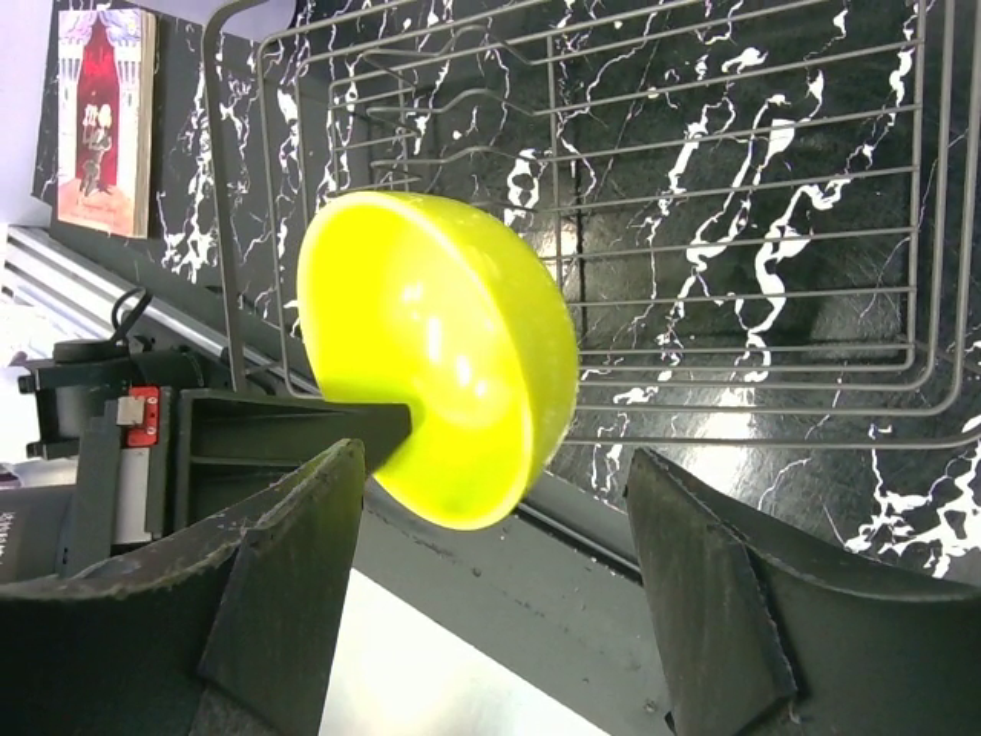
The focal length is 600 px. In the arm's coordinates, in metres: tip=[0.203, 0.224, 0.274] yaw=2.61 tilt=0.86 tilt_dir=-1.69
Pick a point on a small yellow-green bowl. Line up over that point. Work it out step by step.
Small yellow-green bowl: pixel (434, 313)
Going straight down, the gripper lands at: (514, 440)
Offset right in the image ~ -0.048 m
Offset up in the image ~ 0.034 m
Image right, in the arm's axes = (cos(yaw), sin(yaw)) = (cos(2.61), sin(2.61)) = (-0.862, 0.507)
Image up, in the arm's axes = (-sin(yaw), cos(yaw)) = (-0.507, -0.862)
Move = offset right * image right + offset up * image up = -0.048 * (-0.862, 0.507) + 0.034 * (-0.507, -0.862) = (0.024, -0.054) m
New position = tip + move = (0.203, 0.224) + (0.024, -0.054) = (0.227, 0.170) m
Length of the move = sqrt(0.024**2 + (-0.054)**2) = 0.059 m
Already lined up (within 0.02 m)? 0.059 >= 0.02, so no
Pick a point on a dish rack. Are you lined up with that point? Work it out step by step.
Dish rack: pixel (479, 103)
Going straight down, the gripper lands at: (514, 440)
Offset right in the image ~ -0.129 m
Offset up in the image ~ 0.177 m
Image right, in the arm's axes = (cos(yaw), sin(yaw)) = (cos(2.61), sin(2.61)) = (-0.862, 0.507)
Image up, in the arm's axes = (-sin(yaw), cos(yaw)) = (-0.507, -0.862)
Move = offset right * image right + offset up * image up = -0.129 * (-0.862, 0.507) + 0.177 * (-0.507, -0.862) = (0.021, -0.218) m
New position = tip + move = (0.203, 0.224) + (0.021, -0.218) = (0.224, 0.006) m
Length of the move = sqrt(0.021**2 + (-0.218)**2) = 0.219 m
Lined up (within 0.02 m)? 0.219 >= 0.02, so no
